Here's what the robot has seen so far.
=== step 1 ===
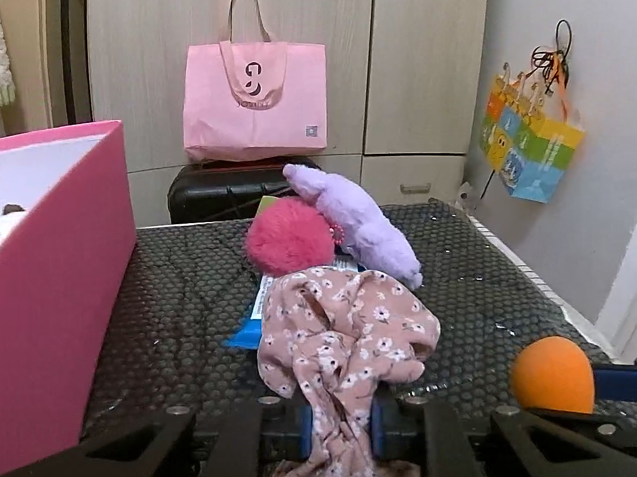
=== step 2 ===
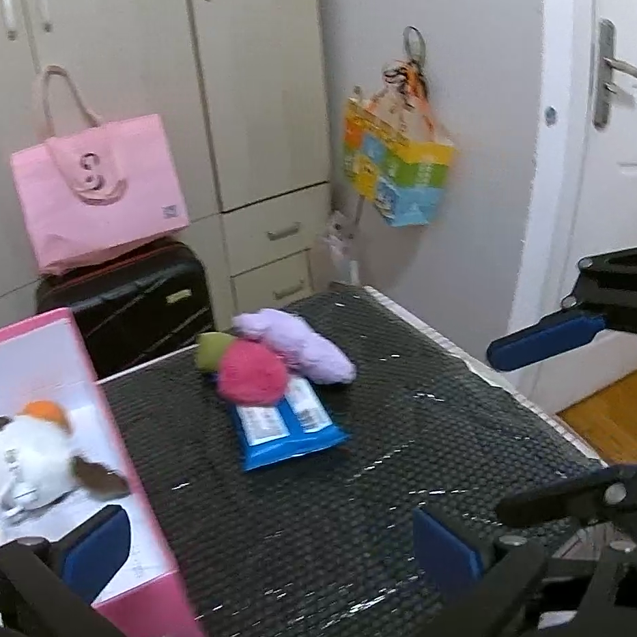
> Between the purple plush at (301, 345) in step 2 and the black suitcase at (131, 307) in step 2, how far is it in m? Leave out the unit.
0.617
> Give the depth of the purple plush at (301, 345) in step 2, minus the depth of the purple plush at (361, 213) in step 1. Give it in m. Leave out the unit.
0.156
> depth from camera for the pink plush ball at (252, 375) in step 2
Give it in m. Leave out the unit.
0.419
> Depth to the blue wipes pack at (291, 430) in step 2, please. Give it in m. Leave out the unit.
0.409
